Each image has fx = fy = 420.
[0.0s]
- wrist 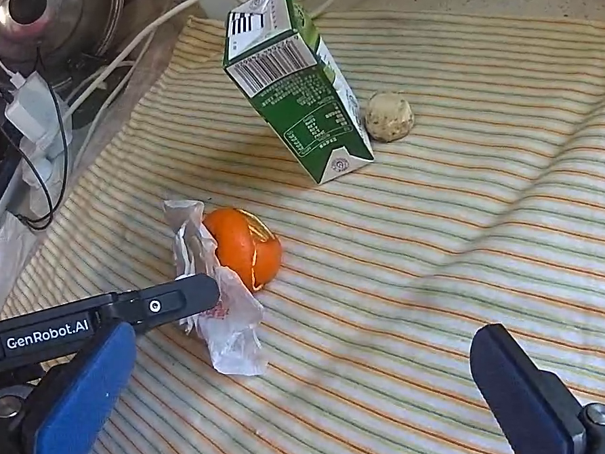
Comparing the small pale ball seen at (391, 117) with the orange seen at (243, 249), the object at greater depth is the small pale ball.
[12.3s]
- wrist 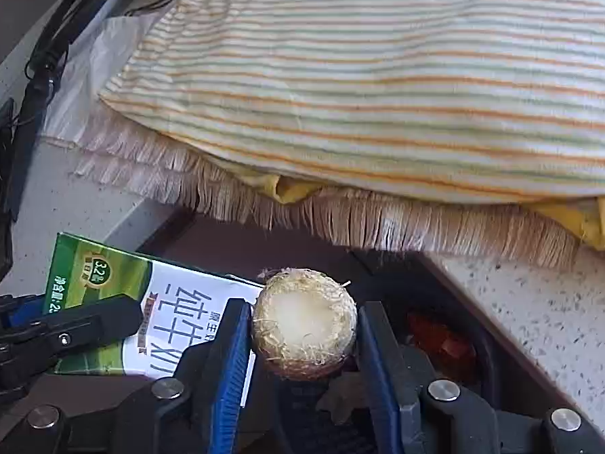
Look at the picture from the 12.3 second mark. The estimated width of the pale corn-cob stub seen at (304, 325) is 0.028m.
